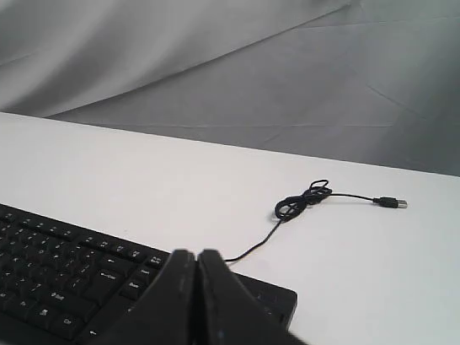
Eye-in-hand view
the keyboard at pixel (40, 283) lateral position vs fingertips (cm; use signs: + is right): -13
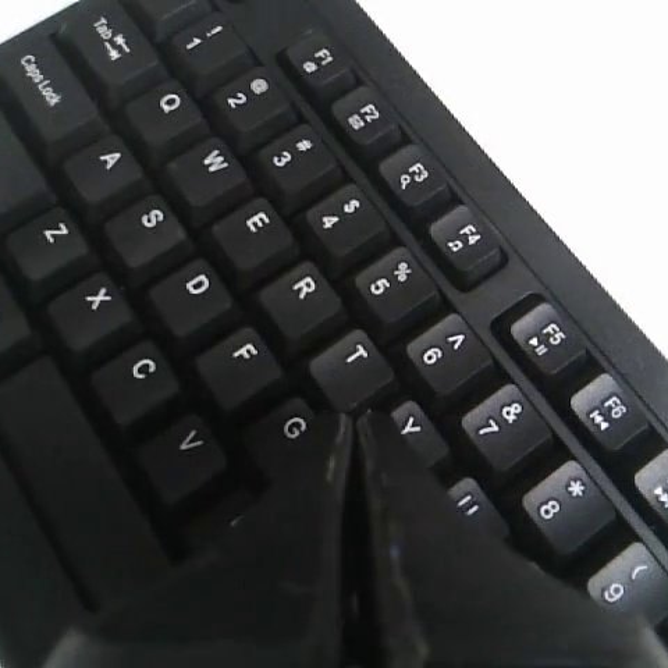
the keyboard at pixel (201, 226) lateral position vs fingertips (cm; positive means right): -3
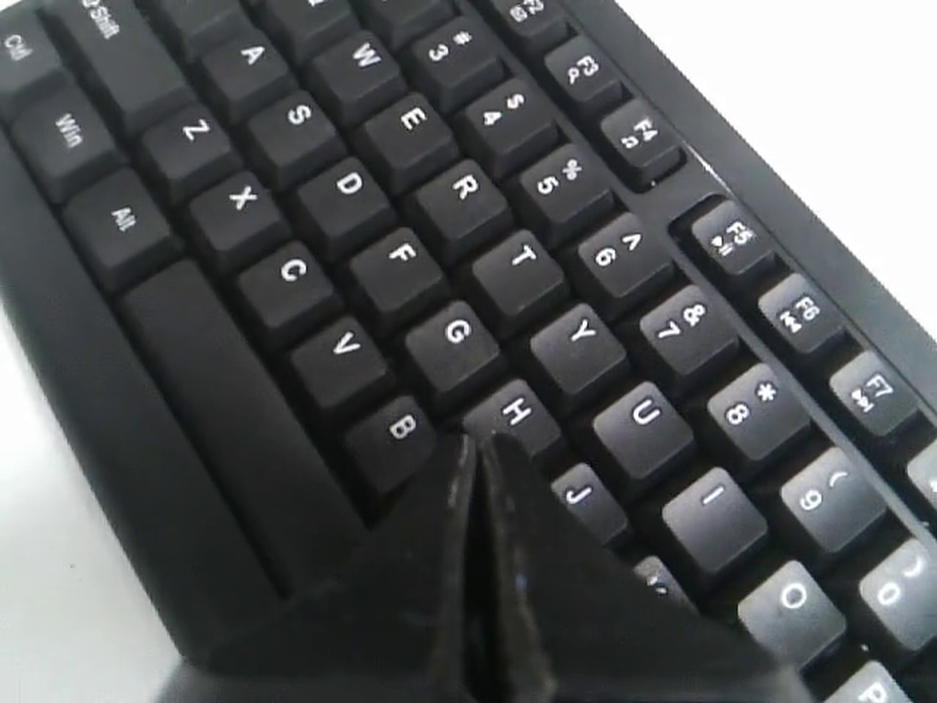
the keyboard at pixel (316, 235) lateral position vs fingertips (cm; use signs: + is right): -3
